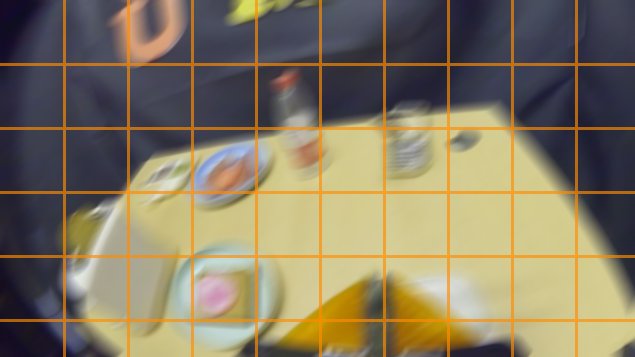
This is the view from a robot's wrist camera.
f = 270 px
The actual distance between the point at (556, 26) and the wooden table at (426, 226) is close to 31in.
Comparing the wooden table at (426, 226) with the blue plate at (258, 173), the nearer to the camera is the wooden table.
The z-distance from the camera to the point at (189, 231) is 20in.
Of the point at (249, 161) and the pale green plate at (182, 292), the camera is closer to the pale green plate at (182, 292).
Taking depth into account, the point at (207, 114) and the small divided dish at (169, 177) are 11in apart.
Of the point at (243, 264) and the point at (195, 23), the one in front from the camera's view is the point at (243, 264).
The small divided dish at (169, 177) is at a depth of 26in.
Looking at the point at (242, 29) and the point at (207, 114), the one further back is the point at (207, 114).
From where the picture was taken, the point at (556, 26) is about 16in away.
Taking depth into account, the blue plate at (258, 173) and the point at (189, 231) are 8in apart.
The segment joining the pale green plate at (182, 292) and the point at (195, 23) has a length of 31in.
